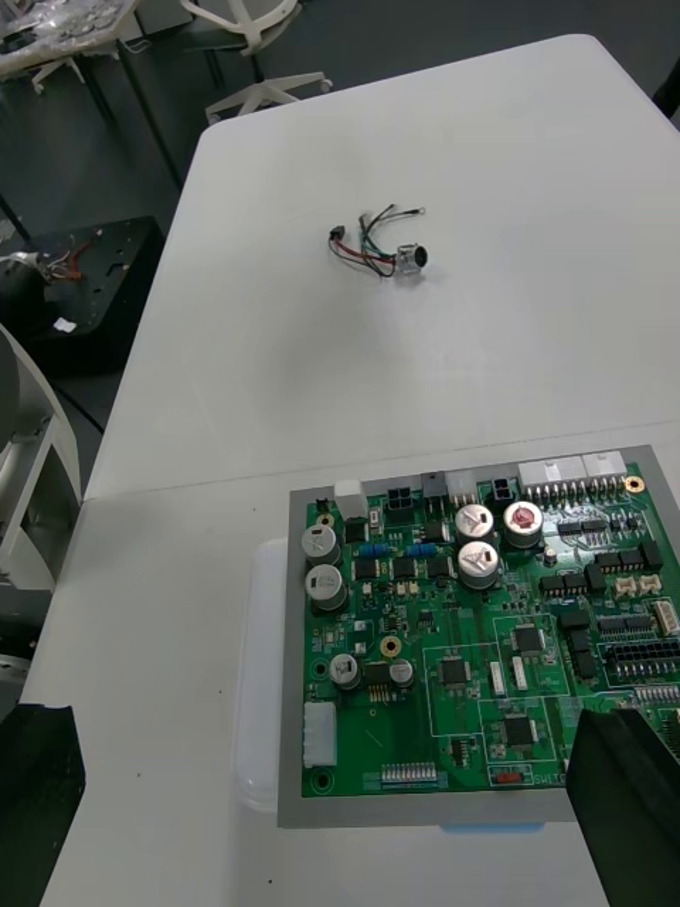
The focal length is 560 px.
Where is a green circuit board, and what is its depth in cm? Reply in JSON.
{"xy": [506, 685], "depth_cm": 23.3}
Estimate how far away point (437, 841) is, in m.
0.319
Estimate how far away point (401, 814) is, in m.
0.214
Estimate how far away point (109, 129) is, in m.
3.307
